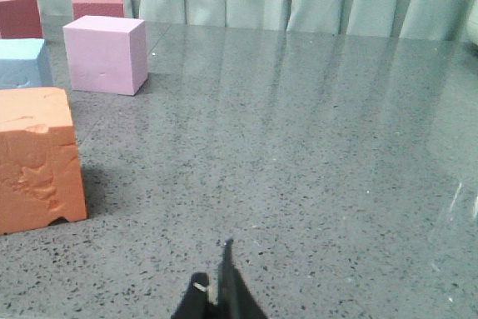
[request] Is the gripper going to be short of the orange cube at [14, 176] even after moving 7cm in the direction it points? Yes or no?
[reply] Yes.
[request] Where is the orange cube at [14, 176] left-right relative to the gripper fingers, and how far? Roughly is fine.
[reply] Left: 10cm.
